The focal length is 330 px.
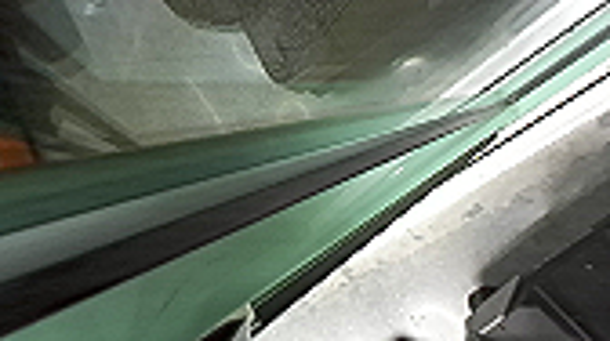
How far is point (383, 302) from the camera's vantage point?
99.2cm

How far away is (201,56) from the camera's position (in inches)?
5.82

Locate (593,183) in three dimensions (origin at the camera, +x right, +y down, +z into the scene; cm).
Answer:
(65.7, 2.9, 74.4)

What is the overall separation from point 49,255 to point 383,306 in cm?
102.9

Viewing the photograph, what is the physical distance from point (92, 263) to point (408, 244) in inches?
37.31

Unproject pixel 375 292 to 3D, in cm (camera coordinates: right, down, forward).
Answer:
(21.9, 37.3, 100.4)

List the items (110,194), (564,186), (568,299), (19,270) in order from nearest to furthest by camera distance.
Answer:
(19,270)
(110,194)
(568,299)
(564,186)

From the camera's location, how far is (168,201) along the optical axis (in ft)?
0.414

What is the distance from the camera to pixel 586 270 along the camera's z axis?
62.1 centimetres

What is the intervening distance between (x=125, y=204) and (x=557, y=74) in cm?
72.2

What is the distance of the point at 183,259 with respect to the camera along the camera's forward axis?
0.441 ft

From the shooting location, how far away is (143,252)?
110 millimetres

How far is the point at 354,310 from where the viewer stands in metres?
1.034

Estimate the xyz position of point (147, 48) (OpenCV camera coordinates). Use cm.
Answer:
(-6.3, -4.9, 13.1)

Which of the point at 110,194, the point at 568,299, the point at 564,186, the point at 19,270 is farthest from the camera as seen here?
the point at 564,186

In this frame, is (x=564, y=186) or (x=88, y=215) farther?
(x=564, y=186)

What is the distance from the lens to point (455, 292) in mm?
884

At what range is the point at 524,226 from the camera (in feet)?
2.647

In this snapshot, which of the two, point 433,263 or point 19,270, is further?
point 433,263

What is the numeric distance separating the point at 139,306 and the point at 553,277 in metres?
0.766

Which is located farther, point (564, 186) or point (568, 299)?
point (564, 186)

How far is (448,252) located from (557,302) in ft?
0.947

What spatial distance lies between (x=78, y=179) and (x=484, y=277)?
3.140 ft
